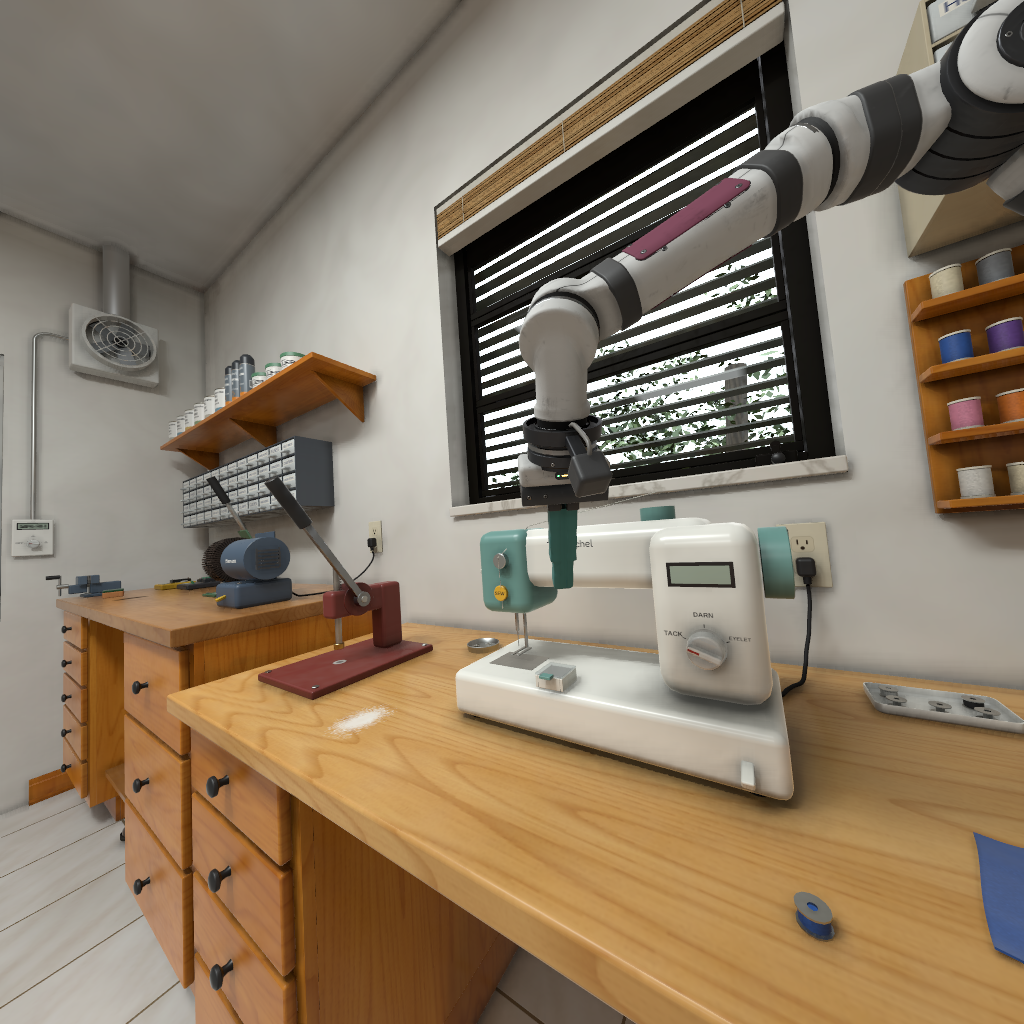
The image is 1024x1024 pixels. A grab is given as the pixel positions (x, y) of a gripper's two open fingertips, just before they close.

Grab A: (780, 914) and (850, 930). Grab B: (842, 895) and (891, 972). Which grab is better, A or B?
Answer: A

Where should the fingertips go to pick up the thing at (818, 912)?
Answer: [[776, 905], [857, 939]]

